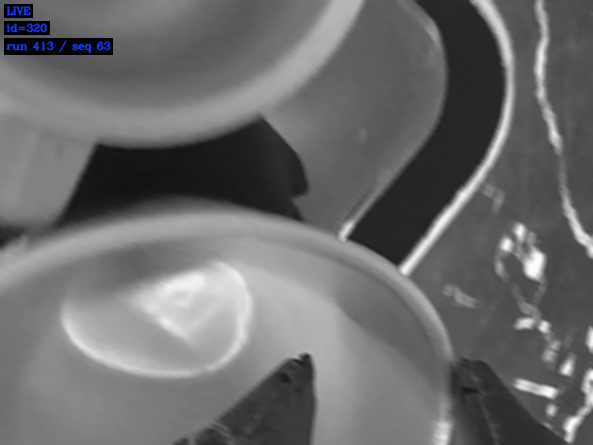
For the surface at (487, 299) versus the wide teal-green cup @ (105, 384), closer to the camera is the wide teal-green cup @ (105, 384).
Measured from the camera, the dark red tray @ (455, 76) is 18.2 cm away.
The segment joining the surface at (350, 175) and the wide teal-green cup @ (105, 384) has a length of 7.3 cm.
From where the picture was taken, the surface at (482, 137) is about 17.7 cm away.
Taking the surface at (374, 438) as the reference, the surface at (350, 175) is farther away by 3.3 cm.
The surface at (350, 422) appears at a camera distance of 15.9 cm.
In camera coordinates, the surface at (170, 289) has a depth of 16.2 cm.
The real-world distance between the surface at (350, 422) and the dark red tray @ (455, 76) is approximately 8.3 cm.
